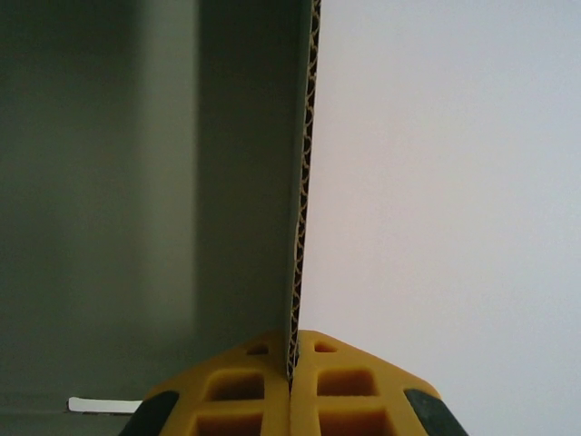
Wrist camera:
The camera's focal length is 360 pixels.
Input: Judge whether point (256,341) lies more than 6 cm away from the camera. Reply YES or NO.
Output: YES
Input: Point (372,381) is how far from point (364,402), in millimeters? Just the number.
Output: 8
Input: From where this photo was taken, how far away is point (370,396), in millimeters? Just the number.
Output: 66
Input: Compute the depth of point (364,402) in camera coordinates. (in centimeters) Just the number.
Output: 6.0
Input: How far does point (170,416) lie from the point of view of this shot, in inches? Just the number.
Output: 2.3
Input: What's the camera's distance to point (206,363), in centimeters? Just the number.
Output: 7.4
